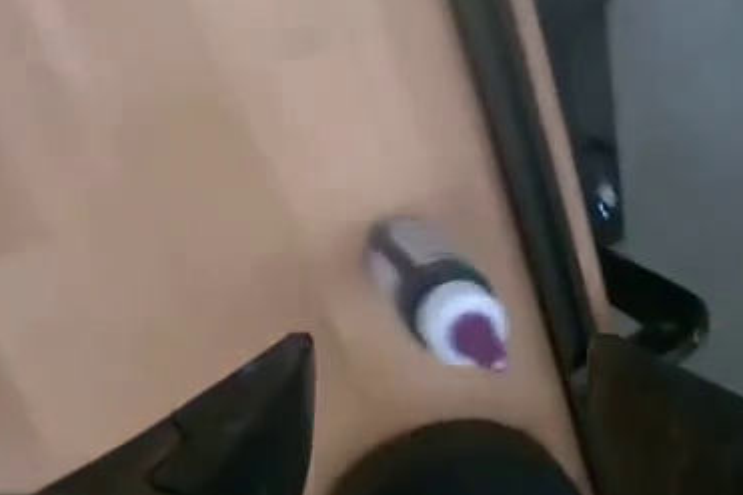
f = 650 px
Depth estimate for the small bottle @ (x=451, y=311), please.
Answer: 21.8 centimeters
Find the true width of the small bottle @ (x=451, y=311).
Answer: 3.2 centimeters
